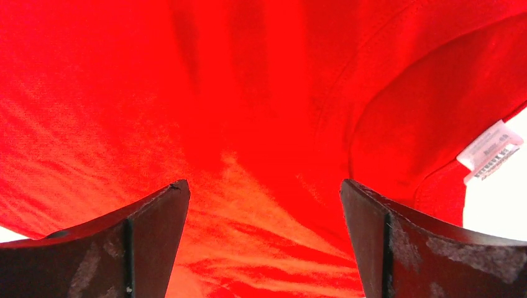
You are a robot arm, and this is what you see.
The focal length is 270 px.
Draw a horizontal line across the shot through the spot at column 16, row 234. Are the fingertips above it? yes
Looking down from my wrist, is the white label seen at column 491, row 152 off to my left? no
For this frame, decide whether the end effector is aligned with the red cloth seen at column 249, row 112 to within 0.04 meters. yes
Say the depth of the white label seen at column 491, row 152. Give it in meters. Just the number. 0.142
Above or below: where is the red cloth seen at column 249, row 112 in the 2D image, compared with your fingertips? above
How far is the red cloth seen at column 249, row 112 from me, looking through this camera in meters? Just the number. 0.162
